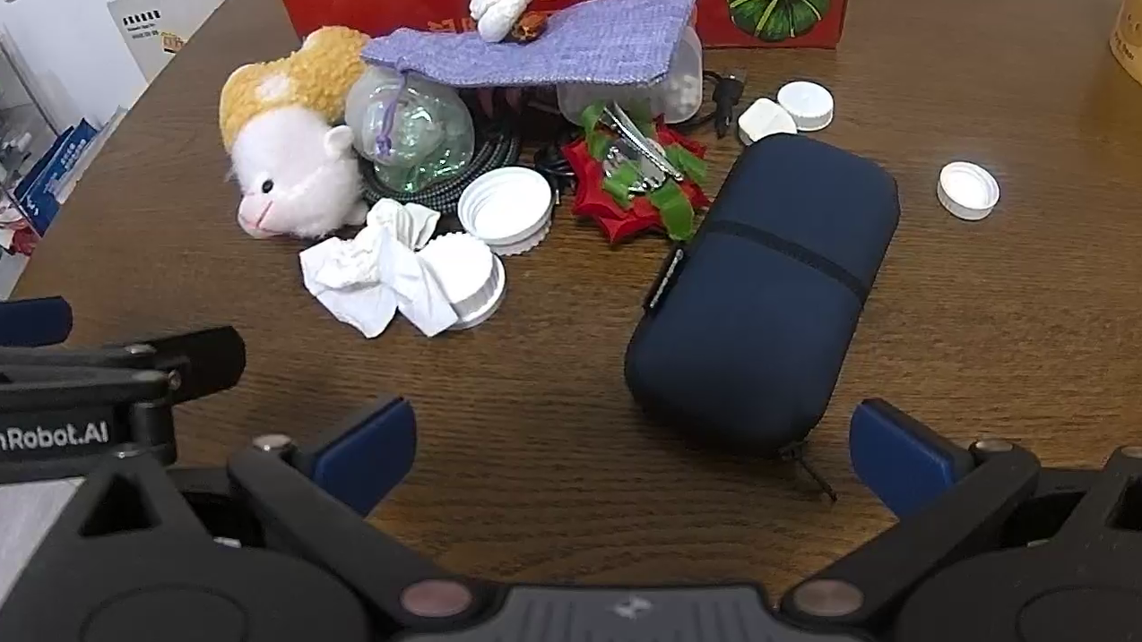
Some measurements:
Would it be false to say the yellow-and-white plush toy @ <298, 137> is to the right of the loose white cap @ <968, 191> from the camera's view?
(a) no
(b) yes
(b)
Sweeping across the picture rightward, which of the purple knitted pouch @ <545, 43> or the loose white cap @ <968, 191> gets touched first?
(a) the loose white cap
(b) the purple knitted pouch
(b)
After a horizontal flip of the picture, which one should I tell a viewer is the rightmost, the yellow-and-white plush toy @ <298, 137> or the purple knitted pouch @ <545, 43>?
(a) the yellow-and-white plush toy
(b) the purple knitted pouch
(a)
